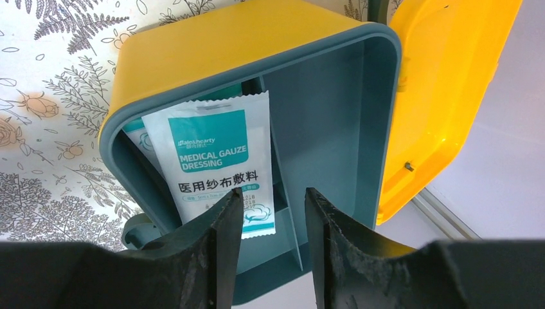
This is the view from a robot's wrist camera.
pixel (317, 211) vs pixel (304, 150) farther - Pixel (304, 150).
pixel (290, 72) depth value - 0.157 m.
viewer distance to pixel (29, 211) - 0.260 m.
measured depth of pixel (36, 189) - 0.250 m.
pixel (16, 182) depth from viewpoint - 0.239 m.
